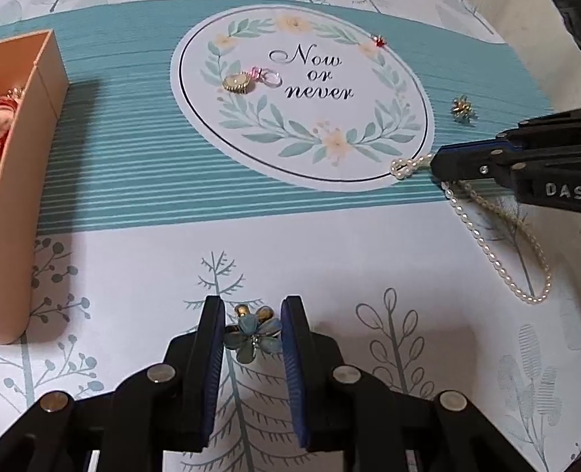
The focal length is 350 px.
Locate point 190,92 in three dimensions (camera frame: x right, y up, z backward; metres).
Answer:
(-0.064, 0.095, -0.211)

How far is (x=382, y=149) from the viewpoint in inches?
8.98

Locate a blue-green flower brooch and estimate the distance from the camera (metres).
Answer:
(253, 334), 0.133 metres

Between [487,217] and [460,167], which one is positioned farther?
[487,217]

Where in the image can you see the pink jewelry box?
(21, 198)

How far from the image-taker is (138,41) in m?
0.223

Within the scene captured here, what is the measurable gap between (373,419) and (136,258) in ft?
0.447

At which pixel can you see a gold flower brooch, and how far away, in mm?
[462,108], 259 mm

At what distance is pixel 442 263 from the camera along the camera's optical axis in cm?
20.3

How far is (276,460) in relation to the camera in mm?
139

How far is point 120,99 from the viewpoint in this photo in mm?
197

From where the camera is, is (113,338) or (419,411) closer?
(419,411)

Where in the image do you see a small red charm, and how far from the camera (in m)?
(379, 41), 0.284 m

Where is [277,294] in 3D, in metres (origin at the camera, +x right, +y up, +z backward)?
(-0.006, -0.029, -0.171)

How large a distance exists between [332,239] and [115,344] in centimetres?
12.3

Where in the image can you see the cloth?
[500, 255]

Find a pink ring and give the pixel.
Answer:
(257,75)

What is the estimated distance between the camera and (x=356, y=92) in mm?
247

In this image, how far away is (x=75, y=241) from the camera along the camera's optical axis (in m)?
0.155

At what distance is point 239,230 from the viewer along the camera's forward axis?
0.591ft

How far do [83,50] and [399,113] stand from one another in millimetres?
250

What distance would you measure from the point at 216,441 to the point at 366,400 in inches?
3.89

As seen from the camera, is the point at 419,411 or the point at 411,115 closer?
the point at 419,411
